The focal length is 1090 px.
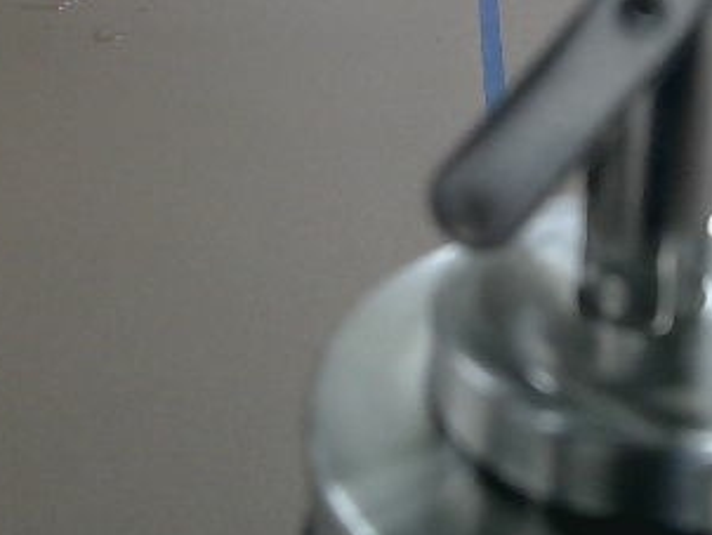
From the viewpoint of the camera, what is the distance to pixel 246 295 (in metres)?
0.374

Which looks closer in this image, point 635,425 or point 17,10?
point 635,425

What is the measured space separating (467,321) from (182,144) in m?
0.316

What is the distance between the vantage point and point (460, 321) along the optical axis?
0.155m

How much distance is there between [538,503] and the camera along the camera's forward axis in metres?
0.142

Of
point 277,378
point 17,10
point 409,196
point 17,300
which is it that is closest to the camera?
point 277,378

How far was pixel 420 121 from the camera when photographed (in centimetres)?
46.9

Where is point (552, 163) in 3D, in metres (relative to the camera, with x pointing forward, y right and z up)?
(0.131, 0.024, 0.013)

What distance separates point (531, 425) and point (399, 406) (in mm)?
28

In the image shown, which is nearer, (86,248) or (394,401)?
(394,401)

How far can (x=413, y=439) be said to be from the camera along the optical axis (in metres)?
0.157

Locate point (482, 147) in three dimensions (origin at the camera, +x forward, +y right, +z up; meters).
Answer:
(0.134, 0.016, 0.015)

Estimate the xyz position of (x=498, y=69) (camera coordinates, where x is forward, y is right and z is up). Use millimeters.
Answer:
(509, 67, 94)

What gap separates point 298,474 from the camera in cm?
31.0

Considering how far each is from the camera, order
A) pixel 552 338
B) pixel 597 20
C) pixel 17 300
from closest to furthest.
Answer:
pixel 597 20 < pixel 552 338 < pixel 17 300

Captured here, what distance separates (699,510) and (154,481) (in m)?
0.202

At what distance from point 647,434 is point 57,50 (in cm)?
44.3

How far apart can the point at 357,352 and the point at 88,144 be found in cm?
30.6

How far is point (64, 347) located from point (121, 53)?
0.208 meters

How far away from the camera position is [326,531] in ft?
0.511

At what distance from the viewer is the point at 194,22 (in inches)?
21.67

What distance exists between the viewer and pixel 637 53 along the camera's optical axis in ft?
0.418

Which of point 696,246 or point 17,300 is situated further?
point 17,300
